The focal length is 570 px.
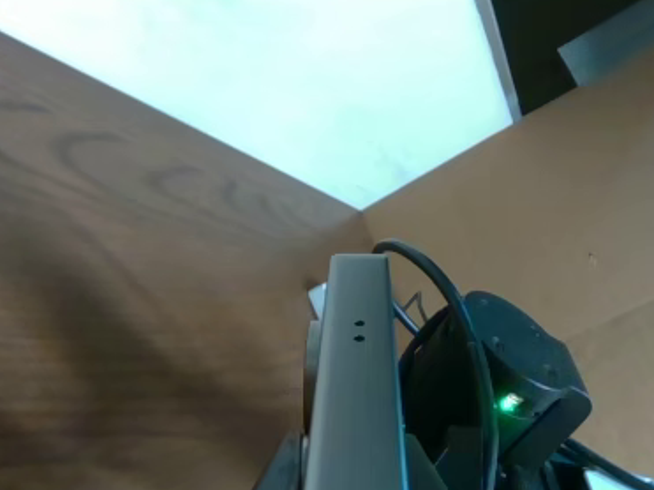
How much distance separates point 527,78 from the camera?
1063 mm

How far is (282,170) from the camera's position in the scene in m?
0.901

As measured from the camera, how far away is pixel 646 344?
895 millimetres

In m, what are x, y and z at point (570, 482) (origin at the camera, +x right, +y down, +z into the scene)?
(0.120, 0.117, 0.269)

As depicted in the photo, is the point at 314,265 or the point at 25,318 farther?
the point at 314,265

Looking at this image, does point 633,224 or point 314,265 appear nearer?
point 314,265

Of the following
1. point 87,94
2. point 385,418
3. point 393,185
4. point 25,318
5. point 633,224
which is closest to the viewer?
point 385,418

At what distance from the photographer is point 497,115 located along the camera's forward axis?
3.320ft

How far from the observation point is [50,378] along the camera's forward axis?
13.89 inches

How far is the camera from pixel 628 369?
899 millimetres

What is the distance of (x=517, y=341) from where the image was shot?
0.746 ft

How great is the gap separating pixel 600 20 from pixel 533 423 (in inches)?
41.07

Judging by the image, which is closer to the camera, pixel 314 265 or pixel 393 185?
pixel 314 265

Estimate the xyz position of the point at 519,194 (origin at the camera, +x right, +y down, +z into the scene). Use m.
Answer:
(0.355, -0.092, 1.034)

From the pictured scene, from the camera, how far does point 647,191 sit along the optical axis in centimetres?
94.0

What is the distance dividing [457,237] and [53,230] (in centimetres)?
78.8

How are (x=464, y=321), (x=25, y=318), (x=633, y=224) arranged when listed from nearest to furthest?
(x=464, y=321), (x=25, y=318), (x=633, y=224)

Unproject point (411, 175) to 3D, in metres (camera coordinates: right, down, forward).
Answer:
(0.168, -0.136, 1.121)

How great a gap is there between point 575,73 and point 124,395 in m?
0.975

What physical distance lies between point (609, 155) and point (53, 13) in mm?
873

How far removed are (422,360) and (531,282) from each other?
816mm

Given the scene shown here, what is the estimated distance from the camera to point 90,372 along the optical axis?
38.2 cm

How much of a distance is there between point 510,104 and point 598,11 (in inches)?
9.14
